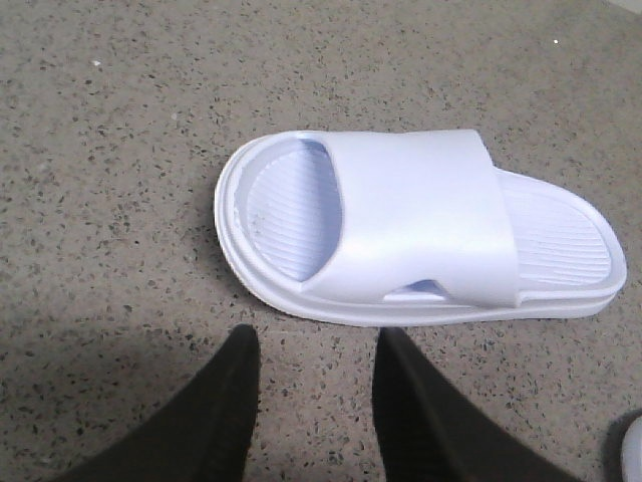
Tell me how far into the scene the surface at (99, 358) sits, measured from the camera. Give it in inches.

7.2 in

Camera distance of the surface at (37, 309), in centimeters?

18.1 cm

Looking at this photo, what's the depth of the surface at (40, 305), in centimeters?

18.2 cm

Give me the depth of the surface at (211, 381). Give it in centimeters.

8.5 cm

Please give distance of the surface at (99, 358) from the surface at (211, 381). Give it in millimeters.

117 mm

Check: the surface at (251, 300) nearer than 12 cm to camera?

no

